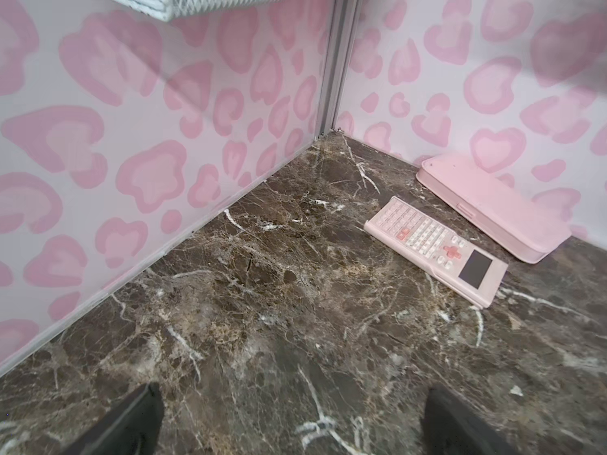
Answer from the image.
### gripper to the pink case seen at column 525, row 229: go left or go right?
Right.

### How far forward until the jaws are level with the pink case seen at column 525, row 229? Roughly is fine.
27 cm.

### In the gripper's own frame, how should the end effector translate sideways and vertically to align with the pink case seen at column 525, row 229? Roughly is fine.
Right by 31 cm, then down by 6 cm.

